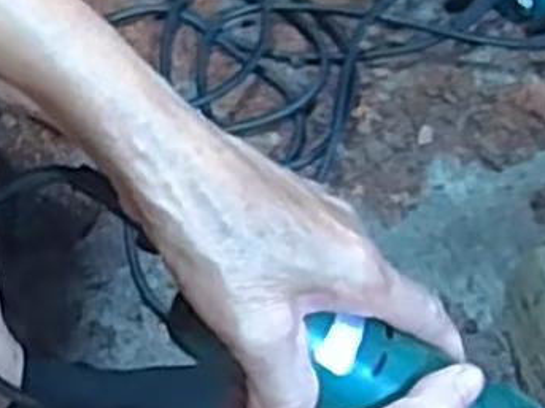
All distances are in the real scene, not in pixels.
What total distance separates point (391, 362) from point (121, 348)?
0.281 meters

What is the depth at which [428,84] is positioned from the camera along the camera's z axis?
2.433 feet

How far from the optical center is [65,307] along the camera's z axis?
665 mm

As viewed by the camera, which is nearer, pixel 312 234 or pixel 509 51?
pixel 312 234

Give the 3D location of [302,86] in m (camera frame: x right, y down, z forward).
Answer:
(0.020, -0.079, 0.735)

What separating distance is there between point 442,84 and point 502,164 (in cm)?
6.9

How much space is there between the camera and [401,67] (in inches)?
29.34

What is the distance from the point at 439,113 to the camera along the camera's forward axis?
73.4 centimetres

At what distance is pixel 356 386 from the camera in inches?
15.57

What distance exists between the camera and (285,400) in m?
0.372

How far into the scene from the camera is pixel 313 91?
72.9cm

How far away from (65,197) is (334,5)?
22.7 centimetres

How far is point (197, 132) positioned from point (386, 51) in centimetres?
41.8

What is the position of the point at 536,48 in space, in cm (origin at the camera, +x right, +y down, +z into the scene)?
(17.8, -10.5, 75.1)

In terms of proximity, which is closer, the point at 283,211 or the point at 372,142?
the point at 283,211

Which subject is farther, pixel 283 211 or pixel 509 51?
pixel 509 51

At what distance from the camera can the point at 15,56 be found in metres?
0.334

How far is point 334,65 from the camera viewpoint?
738mm

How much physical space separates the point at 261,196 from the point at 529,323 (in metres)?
0.275

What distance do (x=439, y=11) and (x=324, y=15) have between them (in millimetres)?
82

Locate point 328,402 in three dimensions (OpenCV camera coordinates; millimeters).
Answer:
(20, 70, 390)
